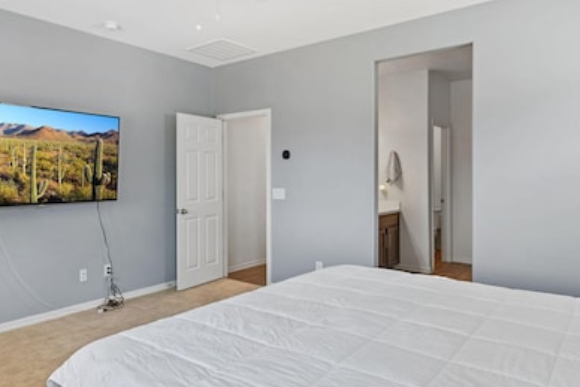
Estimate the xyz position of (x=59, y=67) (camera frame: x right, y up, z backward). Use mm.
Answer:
(-2073, 1128, -3664)

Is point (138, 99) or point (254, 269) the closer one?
point (138, 99)

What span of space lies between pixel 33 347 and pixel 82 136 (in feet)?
5.77

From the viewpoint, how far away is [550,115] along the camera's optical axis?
312 centimetres

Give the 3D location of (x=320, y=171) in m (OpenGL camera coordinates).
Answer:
(0.30, 0.23, -4.33)

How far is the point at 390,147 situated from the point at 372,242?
2206 millimetres

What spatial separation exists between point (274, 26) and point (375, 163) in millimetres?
1566

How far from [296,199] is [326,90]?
1167 millimetres

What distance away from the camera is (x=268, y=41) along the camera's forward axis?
166 inches

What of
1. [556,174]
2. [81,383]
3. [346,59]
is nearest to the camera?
[81,383]

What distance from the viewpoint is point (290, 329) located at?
1739 mm

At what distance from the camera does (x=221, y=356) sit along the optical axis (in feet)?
4.84

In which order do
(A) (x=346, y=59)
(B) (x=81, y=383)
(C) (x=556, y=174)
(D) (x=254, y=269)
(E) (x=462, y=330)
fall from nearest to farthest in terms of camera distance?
(B) (x=81, y=383)
(E) (x=462, y=330)
(C) (x=556, y=174)
(A) (x=346, y=59)
(D) (x=254, y=269)

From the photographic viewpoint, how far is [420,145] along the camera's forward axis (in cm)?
556

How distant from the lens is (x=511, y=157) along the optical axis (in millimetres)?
3281

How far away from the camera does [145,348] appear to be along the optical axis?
1522 mm

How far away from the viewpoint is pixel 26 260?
138 inches

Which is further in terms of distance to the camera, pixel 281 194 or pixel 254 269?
pixel 254 269

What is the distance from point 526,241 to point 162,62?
3837mm

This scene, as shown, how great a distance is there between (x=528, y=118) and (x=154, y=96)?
3491 millimetres

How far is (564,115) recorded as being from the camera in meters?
3.07

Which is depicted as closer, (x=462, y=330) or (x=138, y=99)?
(x=462, y=330)

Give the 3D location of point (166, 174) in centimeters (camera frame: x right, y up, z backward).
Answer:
(-137, 22, -464)
